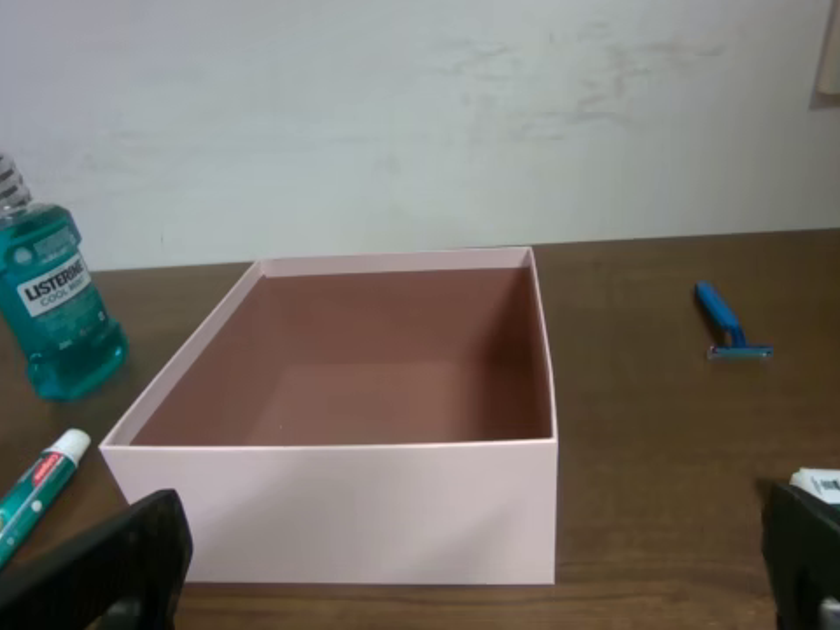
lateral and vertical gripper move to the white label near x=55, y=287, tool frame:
Left by 0.291 meters, down by 0.079 meters
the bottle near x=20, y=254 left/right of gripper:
Left
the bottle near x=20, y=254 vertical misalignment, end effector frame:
Down by 0.051 meters
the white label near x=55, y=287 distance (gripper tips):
0.425 meters
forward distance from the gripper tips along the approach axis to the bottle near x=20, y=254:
0.290 meters
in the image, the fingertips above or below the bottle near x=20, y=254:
Below
